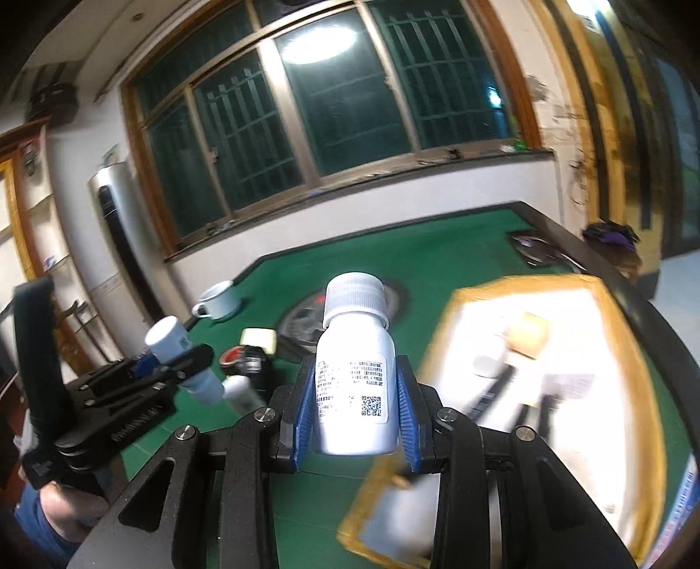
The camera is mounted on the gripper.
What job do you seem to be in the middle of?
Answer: Picking up and moving small bottles
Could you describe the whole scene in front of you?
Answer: I'm in a room with a large barred window, looking over a green-topped table with a dark rim. A white bottle is held in the gripper in front of me, and another gripper on the left is near a second white bottle. On the table there are also a white mug, some small items and a yellow-edged tray with a white inside holding several objects.
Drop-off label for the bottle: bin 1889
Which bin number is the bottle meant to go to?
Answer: The bottle should go to bin 1889.
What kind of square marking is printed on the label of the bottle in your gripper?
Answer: A QR code
i need the depth for the small white bottle at (238, 387)
Answer: Seen from the camera, the small white bottle at (238, 387) lies at a depth of 0.23 m.
Tell me how far into the scene the spot at (303, 237) sits, measured from the camera.
Answer: Relative to the camera, the spot at (303, 237) sits at a depth of 1.53 m.
